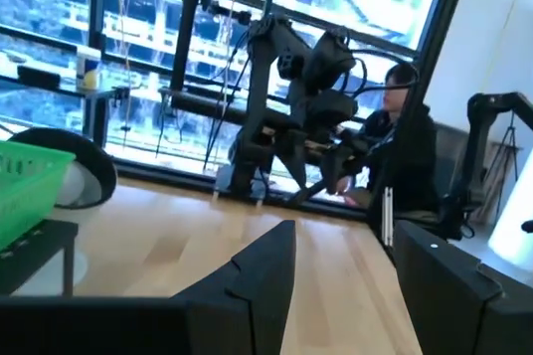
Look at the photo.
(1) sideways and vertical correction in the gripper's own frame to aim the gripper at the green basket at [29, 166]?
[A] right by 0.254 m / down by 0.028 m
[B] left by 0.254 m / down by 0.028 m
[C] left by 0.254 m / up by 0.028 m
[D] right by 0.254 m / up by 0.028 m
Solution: B
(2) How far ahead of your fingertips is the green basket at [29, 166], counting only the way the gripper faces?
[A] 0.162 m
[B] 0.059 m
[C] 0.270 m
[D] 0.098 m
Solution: A
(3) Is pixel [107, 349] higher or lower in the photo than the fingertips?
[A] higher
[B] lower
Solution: B
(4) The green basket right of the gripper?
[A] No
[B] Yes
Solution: A
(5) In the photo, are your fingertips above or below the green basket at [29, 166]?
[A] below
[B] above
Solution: A
